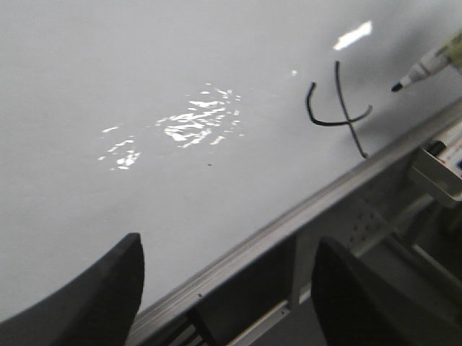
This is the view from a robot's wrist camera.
the marker at pixel (x=448, y=54) forward separation from the fingertips along the gripper's pointing direction: 0.17 m
the marker at pixel (x=448, y=54) L/R of the gripper: Right
claw tip to the whiteboard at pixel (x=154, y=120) distance: 0.16 m
Up or down in image to aim the fingers at the marker at pixel (x=448, y=54): Up
